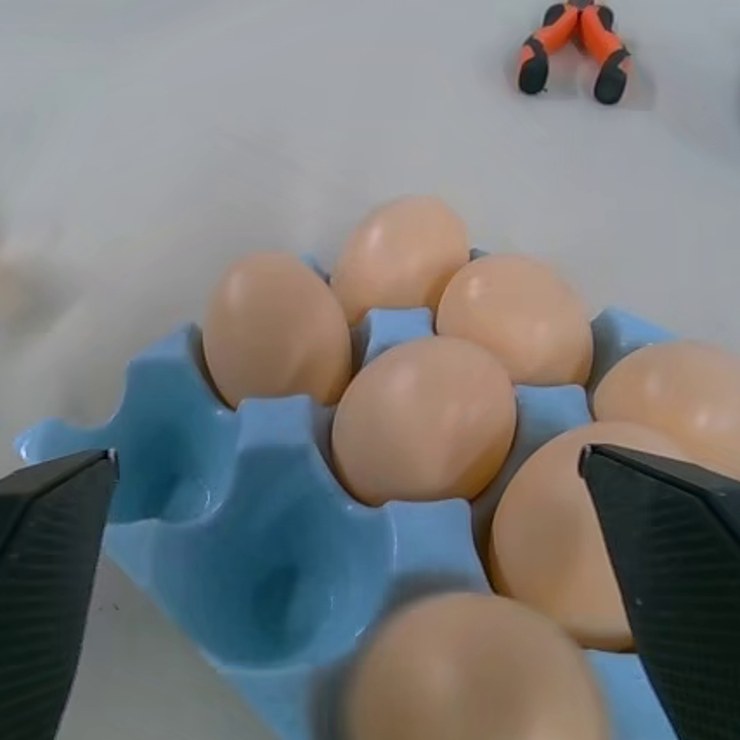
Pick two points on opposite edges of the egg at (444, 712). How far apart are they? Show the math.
Real size: about 4.6 cm
Edges: (342, 712), (605, 712)
Size in the image = 605 - 342 = 263 px
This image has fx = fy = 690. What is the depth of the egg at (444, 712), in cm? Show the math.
Distance from the camera = focal length * real size / size in the image = 690 * 4.6 / 263 = 12.1 cm
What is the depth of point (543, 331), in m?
0.18
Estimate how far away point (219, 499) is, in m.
0.16
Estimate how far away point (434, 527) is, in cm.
14.5
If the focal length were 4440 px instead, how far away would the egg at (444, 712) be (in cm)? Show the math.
Distance from the camera = focal length * real size / size in the image = 4440 * 4.6 / 263 = 77.7 cm
